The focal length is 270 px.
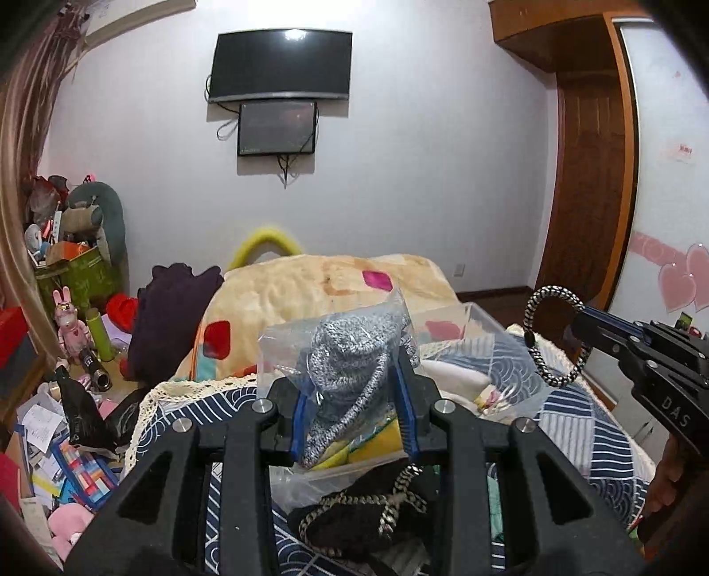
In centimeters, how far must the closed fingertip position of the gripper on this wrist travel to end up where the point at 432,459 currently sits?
7.1

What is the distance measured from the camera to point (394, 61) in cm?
114.8

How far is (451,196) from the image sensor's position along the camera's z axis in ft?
5.23

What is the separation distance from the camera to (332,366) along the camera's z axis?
0.10 m

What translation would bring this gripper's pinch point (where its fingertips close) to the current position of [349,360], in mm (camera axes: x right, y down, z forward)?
(-2, -6, -27)

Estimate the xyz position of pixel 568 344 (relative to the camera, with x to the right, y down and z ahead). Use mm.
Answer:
(1343, 358, 1304)

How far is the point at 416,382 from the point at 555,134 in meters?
2.50

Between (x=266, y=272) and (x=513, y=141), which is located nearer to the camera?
(x=266, y=272)

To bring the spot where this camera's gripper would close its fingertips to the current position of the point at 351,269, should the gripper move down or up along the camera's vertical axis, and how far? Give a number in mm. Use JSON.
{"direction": "up", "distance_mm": 85}

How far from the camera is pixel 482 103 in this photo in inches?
53.55

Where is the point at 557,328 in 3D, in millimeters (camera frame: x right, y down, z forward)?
(1460, 298, 1554)

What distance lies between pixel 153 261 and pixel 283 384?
5.469ft

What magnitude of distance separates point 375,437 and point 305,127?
4.429 feet

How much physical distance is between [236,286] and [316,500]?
24.14 inches

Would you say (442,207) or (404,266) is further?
(442,207)

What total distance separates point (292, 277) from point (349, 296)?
0.542ft

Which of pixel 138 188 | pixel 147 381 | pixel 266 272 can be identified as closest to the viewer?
pixel 147 381

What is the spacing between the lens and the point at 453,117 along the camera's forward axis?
1.37m

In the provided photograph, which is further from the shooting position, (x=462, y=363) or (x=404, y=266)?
(x=404, y=266)

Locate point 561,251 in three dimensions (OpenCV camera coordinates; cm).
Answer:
(164.5, -28.5, 171.0)

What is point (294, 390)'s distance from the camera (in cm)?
8.7

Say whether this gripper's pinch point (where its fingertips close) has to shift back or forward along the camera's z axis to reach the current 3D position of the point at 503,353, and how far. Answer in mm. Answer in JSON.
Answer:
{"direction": "forward", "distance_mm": 137}

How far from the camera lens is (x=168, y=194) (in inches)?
45.68

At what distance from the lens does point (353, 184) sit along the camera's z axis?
4.660 feet

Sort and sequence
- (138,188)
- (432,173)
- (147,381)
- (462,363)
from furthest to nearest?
(432,173) → (138,188) → (147,381) → (462,363)

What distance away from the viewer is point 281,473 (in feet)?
0.44

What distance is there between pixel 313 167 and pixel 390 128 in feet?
1.60
